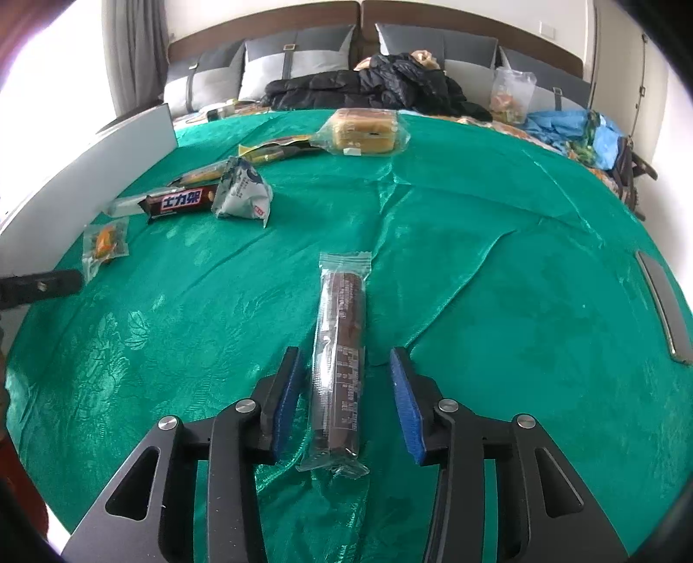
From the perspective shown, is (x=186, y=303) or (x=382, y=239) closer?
(x=186, y=303)

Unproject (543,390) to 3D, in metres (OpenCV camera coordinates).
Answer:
(0.110, 0.056, 0.107)

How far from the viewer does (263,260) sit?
0.571 feet

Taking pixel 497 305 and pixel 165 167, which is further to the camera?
pixel 165 167

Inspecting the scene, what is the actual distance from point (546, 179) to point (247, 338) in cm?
41.9

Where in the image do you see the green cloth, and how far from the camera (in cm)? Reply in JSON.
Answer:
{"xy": [498, 260], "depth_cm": 17.0}

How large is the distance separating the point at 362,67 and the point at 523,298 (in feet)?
3.934

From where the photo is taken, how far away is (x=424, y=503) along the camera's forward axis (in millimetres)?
81

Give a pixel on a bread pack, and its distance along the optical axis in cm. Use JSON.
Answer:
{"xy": [364, 130], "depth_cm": 25.6}

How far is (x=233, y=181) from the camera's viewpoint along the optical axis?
187 mm

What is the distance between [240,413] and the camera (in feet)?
0.233

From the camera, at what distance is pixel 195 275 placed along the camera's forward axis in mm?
168

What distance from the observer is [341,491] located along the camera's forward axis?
0.087 m

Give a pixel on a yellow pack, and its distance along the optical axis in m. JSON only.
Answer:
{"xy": [273, 150], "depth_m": 0.281}

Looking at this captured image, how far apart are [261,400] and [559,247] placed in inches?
10.13

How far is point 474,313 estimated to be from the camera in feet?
0.467

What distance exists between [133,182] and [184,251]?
294 millimetres

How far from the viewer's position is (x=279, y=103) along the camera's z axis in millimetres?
792

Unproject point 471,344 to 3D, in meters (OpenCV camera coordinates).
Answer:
(0.069, 0.030, 0.130)

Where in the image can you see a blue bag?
(572,130)

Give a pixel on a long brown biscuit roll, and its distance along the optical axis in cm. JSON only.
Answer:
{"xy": [340, 351], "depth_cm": 11.1}

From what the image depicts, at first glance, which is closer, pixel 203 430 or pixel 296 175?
pixel 203 430
